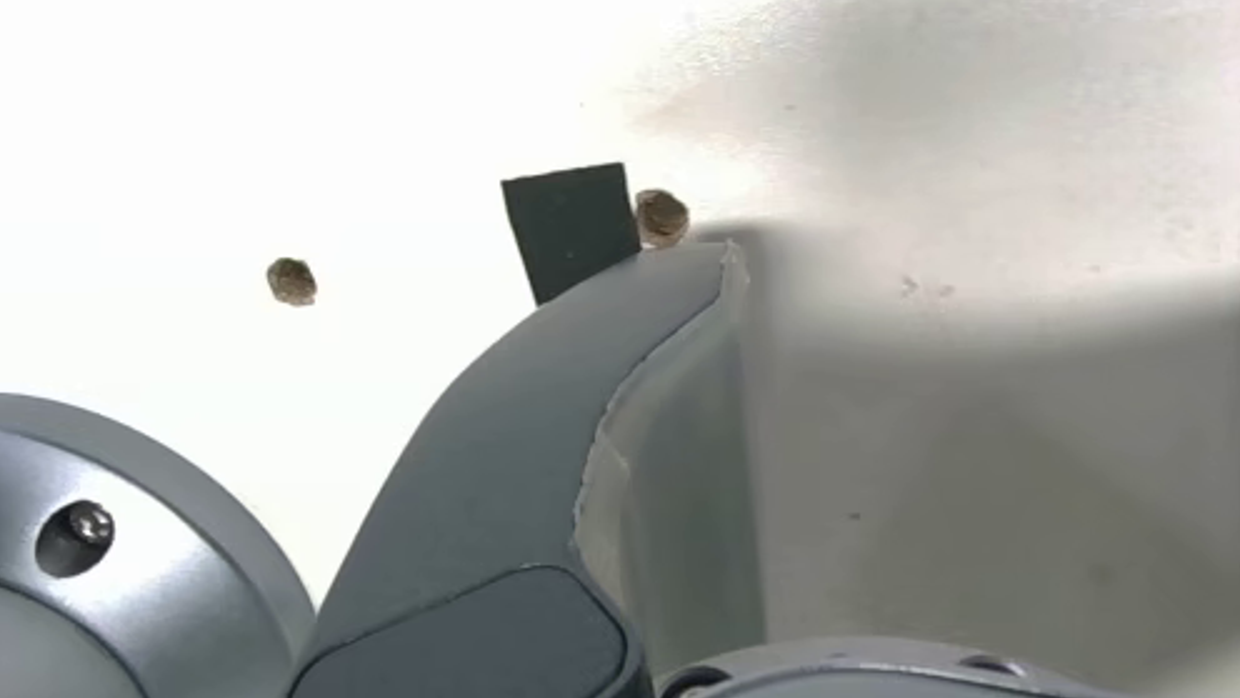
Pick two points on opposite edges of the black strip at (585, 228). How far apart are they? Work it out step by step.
True span ≈ 1.9 cm
Edge pixels: (518, 243), (633, 219)
Span in the image = √((633 - 518)² + (243 - 219)²) = 117 px
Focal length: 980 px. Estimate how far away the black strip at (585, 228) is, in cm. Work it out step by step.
Depth = focal length · true span / span in the image = 980 · 1.9 / 117 = 15.9 cm
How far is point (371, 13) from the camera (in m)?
0.14
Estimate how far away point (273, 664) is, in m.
0.19
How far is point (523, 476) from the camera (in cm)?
8.6
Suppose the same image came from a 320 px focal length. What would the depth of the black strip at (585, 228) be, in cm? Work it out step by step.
Depth = focal length · true span / span in the image = 320 · 1.9 / 117 = 5.2 cm
